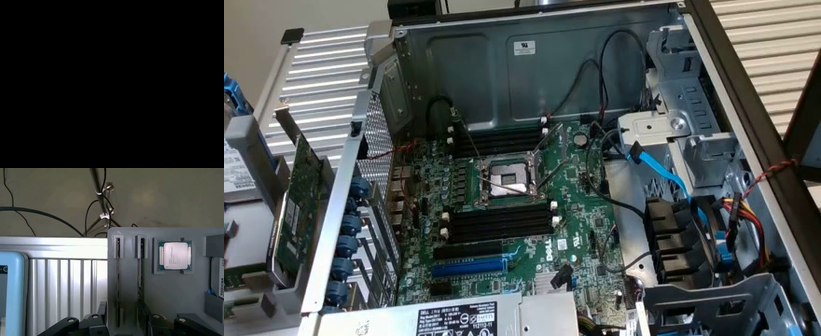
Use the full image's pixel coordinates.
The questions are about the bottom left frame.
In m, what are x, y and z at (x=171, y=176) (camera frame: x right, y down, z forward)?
(0.471, -0.609, 1.077)

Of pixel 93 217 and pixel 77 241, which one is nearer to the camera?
pixel 77 241

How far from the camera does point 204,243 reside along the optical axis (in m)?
0.224

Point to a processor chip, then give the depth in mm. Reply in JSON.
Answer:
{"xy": [174, 256], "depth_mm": 212}

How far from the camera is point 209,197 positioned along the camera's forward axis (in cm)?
108.3

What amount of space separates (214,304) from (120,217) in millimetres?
949

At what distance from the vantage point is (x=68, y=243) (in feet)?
0.766

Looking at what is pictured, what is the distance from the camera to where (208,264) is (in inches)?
8.83

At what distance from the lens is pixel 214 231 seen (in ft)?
0.730

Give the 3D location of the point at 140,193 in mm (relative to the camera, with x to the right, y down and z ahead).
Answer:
(229, -474, 1078)

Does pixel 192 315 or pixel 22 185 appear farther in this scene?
pixel 22 185

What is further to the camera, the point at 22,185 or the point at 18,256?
the point at 22,185

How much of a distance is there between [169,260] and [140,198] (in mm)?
984

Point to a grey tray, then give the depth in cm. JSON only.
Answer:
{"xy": [168, 294], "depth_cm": 22.7}

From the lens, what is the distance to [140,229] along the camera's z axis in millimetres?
223

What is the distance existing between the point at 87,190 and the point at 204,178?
0.939 m

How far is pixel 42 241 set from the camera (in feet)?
0.764

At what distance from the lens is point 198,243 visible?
22.4 cm

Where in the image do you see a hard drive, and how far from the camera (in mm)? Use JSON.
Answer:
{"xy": [218, 280], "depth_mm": 204}

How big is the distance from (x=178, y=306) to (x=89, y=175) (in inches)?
44.98
